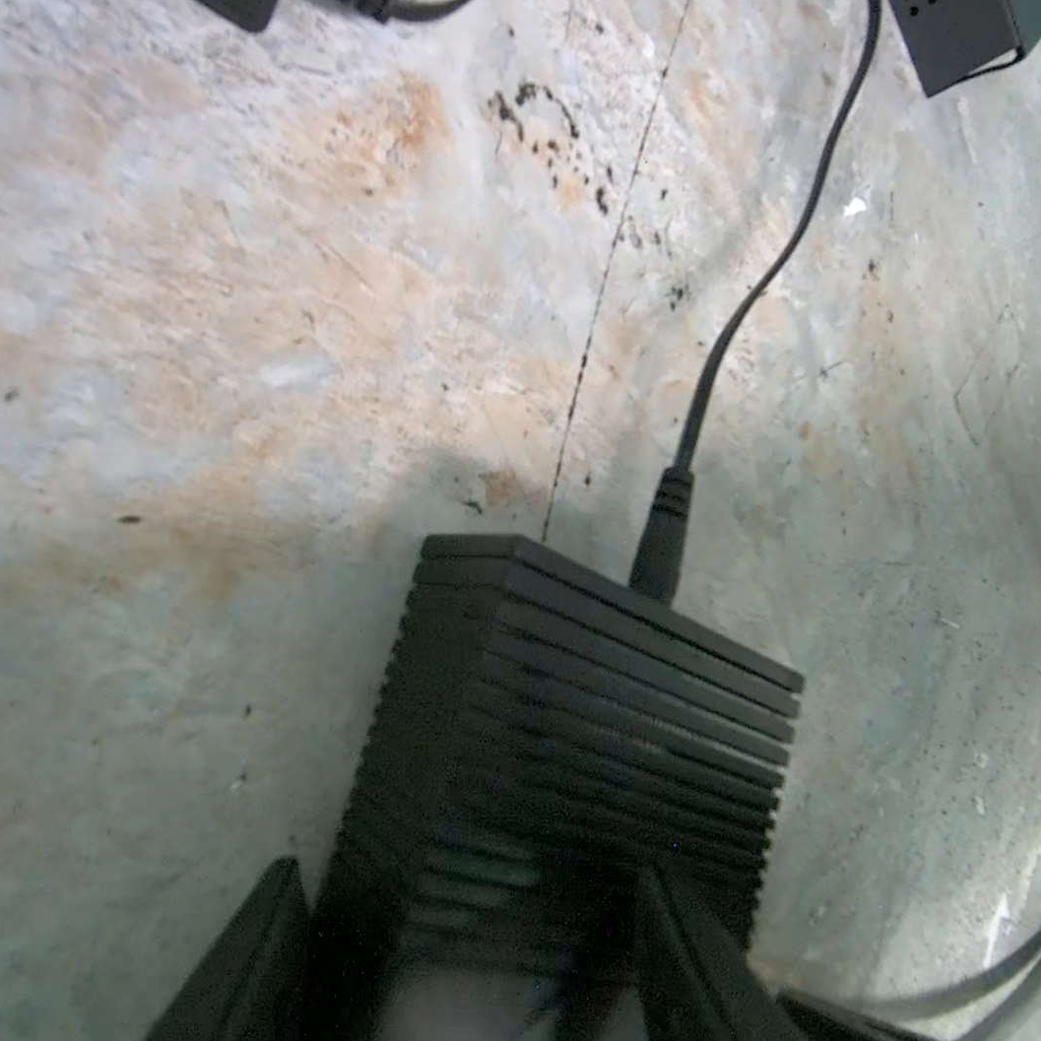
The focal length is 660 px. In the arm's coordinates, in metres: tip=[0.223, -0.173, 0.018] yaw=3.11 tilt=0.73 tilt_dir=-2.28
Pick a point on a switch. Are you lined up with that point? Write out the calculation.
Switch: at (597, 684)
Going straight down, the gripper lands at: (456, 896)
Error right in the image ≈ 0.016 m
Error up in the image ≈ 0.028 m
Image right, in the arm's axes = (cos(yaw), sin(yaw)) = (cos(3.11), sin(3.11)) = (-1.000, 0.032)
Image up, in the arm's axes = (-sin(yaw), cos(yaw)) = (-0.032, -1.000)
Move = error right × image right + error up × image up = 0.016 × (-1.000, 0.032) + 0.028 × (-0.032, -1.000) = (-0.017, -0.027) m
New position = tip + move = (0.223, -0.173) + (-0.017, -0.027) = (0.206, -0.200) m
Distance to move = √((-0.017)² + (-0.027)²) = 0.032 m
Lined up (within 0.02 m)? 0.032 ≥ 0.02, so no
